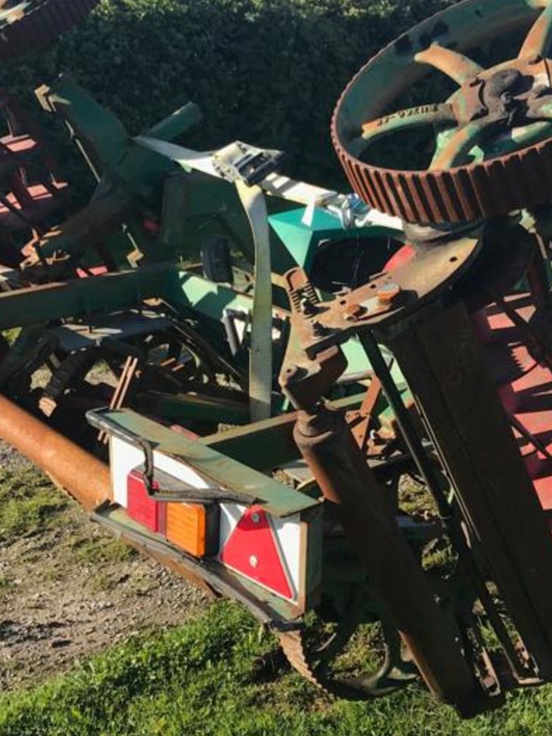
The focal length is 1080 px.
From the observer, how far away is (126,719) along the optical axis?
11.8 feet

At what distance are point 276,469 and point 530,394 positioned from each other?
71 centimetres

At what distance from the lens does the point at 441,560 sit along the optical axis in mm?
4291

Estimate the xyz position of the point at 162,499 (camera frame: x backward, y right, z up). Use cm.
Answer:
(-242, -25, -29)

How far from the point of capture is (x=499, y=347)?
9.27 ft

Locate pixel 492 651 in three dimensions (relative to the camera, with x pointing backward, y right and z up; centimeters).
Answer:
(-365, 74, -97)

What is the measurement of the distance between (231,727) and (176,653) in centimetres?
51

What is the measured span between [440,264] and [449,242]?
0.29 feet

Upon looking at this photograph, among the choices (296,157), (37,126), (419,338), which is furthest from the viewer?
(296,157)

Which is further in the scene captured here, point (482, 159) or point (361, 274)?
point (361, 274)

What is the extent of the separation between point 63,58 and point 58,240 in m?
6.25

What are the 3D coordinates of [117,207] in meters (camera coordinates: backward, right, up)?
(-4.22, -0.60, 0.61)

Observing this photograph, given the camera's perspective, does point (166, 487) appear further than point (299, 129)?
No

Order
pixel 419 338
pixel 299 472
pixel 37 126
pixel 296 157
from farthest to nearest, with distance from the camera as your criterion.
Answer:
pixel 296 157
pixel 37 126
pixel 299 472
pixel 419 338

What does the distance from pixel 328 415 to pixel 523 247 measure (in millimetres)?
634

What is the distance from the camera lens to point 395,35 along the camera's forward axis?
497 inches

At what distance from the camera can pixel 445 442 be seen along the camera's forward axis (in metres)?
2.38

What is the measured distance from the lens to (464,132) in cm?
252

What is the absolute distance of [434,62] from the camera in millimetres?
2807

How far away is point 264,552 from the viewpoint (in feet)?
7.31

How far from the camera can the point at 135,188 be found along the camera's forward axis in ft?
13.9

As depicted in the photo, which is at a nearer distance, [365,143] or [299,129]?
[365,143]

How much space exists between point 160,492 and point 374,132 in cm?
104
